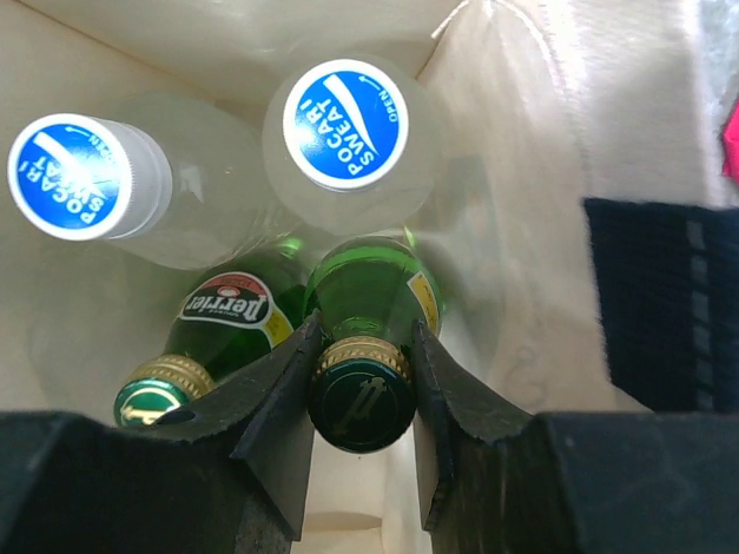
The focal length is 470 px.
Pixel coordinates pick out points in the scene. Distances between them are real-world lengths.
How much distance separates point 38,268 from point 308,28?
0.395 ft

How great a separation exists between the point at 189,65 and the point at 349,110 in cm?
12.0

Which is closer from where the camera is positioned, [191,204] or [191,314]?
[191,204]

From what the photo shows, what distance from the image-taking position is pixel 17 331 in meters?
0.151

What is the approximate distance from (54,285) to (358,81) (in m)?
0.133

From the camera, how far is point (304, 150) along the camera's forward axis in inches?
4.29

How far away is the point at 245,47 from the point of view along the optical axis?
0.172m

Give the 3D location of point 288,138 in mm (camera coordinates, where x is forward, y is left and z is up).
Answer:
(109, 19, 32)

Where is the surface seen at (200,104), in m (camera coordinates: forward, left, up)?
(0.167, 0.061, 0.062)

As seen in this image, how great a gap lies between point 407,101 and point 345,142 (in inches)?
0.74

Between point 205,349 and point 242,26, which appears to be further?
point 205,349

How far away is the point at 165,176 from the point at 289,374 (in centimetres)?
6.5

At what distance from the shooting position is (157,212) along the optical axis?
12.6cm

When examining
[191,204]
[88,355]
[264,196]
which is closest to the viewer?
[191,204]

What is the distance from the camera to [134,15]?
0.148 m

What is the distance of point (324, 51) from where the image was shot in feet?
0.575

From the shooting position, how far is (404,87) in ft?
0.381

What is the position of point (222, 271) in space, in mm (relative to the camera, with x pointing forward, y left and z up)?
(232, 73, 3)

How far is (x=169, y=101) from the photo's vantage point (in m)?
0.156

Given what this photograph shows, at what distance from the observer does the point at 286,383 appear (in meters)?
0.093

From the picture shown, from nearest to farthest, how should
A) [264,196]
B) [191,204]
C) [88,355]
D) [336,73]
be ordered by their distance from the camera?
[336,73]
[191,204]
[264,196]
[88,355]

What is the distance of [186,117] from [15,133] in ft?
0.156

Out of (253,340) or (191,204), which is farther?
(253,340)
